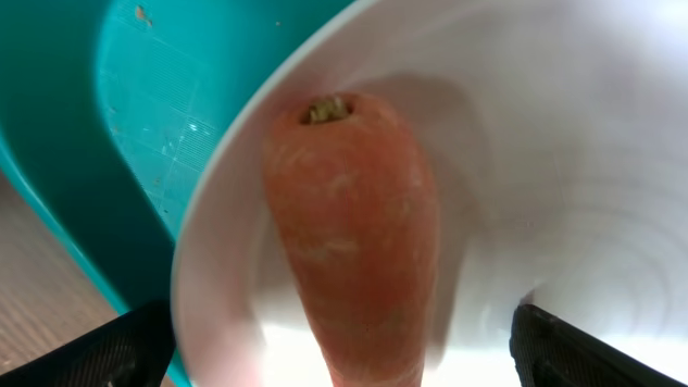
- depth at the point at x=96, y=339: 7cm.
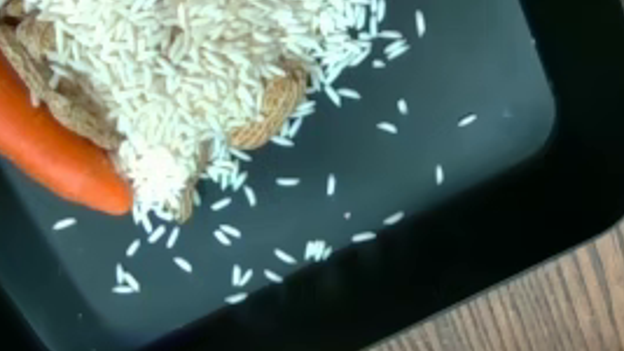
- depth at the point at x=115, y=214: 21cm.
